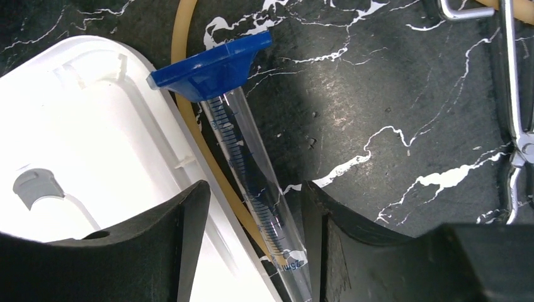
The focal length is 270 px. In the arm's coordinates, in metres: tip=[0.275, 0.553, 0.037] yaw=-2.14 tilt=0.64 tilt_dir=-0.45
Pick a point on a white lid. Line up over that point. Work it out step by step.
White lid: pixel (93, 128)
Where the gripper would land: (255, 178)
Error right in the image ~ -0.091 m
Error up in the image ~ 0.029 m
Image right, in the arm's axes = (cos(yaw), sin(yaw)) = (cos(-2.14), sin(-2.14)) = (-0.539, -0.842)
Image up, in the arm's axes = (-sin(yaw), cos(yaw)) = (0.842, -0.539)
Move = error right * image right + error up * image up = -0.091 * (-0.539, -0.842) + 0.029 * (0.842, -0.539) = (0.073, 0.061) m
Goal = tip + move = (0.275, 0.553) + (0.073, 0.061) = (0.348, 0.614) m
Distance to move = sqrt(0.073**2 + 0.061**2) = 0.095 m
Lined up already (within 0.02 m)? 0.095 >= 0.02, so no
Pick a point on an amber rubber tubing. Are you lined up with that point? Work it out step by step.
Amber rubber tubing: pixel (189, 119)
Where the gripper would land: (255, 178)
Error right in the image ~ -0.035 m
Error up in the image ~ 0.035 m
Image right, in the arm's axes = (cos(yaw), sin(yaw)) = (cos(-2.14), sin(-2.14)) = (-0.539, -0.842)
Image up, in the arm's axes = (-sin(yaw), cos(yaw)) = (0.842, -0.539)
Move = error right * image right + error up * image up = -0.035 * (-0.539, -0.842) + 0.035 * (0.842, -0.539) = (0.048, 0.011) m
Goal = tip + move = (0.275, 0.553) + (0.048, 0.011) = (0.323, 0.564) m
Distance to move = sqrt(0.048**2 + 0.011**2) = 0.049 m
Lined up (within 0.02 m)? 0.049 >= 0.02, so no
